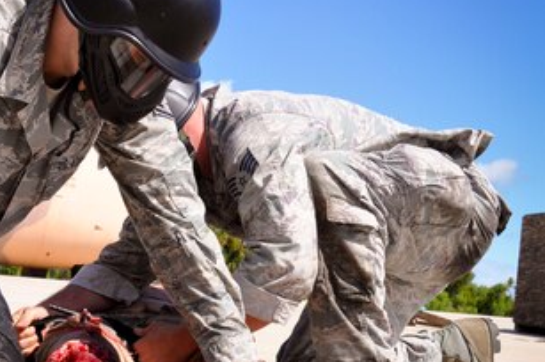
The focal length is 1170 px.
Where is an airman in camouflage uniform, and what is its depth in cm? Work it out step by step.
Pixel: (334, 235)
Opposite edges: (153, 121), (490, 330)
Apparent size = √((490 - 153)² + (330 - 121)²) = 397 px
Actual size ≈ 80.5 cm
Depth = focal length × actual size / apparent size = 1170 × 80.5 / 397 = 237.2 cm
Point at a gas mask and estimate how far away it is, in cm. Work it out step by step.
Pixel: (119, 77)
Opposite edges: (82, 31), (148, 112)
Apparent size = √((148 - 82)² + (112 - 31)²) = 104 px
Actual size ≈ 16.0 cm
Depth = focal length × actual size / apparent size = 1170 × 16.0 / 104 = 180.0 cm
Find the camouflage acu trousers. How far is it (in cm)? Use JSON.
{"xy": [386, 265], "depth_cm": 250.4}
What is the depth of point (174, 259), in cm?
199.9
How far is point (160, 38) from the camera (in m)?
1.748
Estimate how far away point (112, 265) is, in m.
2.577
